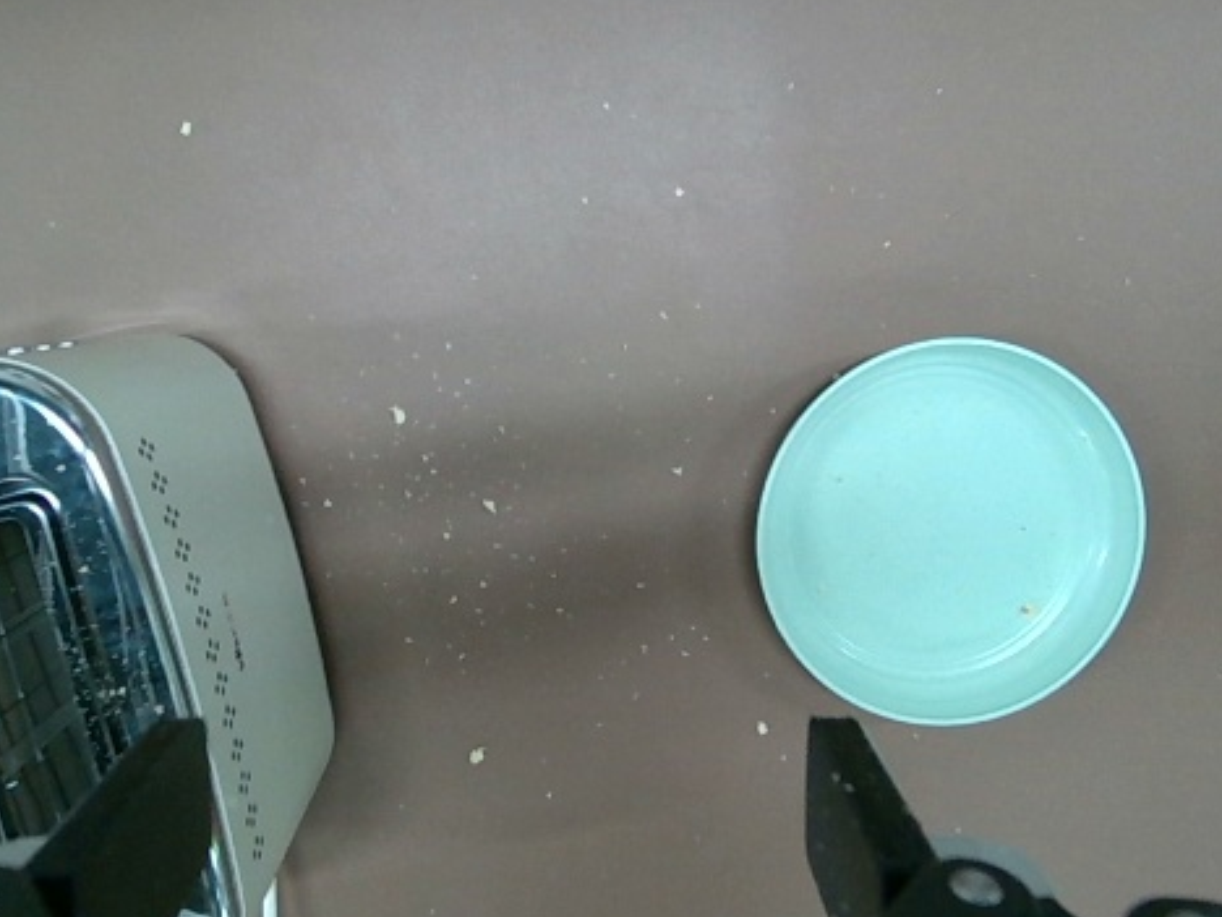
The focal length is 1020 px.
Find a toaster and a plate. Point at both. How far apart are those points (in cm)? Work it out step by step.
Toaster: pixel (77, 495), depth ~ 33.3 cm
Plate: pixel (951, 513), depth ~ 52.5 cm
Offset across the image ~ 36.3 cm
Depth offset = 52.5 - 33.3 = 19.2 cm
Distance = sqrt(offset across the image**2 + depth offset**2) = sqrt(36.3**2 + 19.2**2) = 41.1 cm
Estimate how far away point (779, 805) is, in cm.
54.2
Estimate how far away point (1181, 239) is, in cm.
52.2
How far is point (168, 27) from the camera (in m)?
0.499
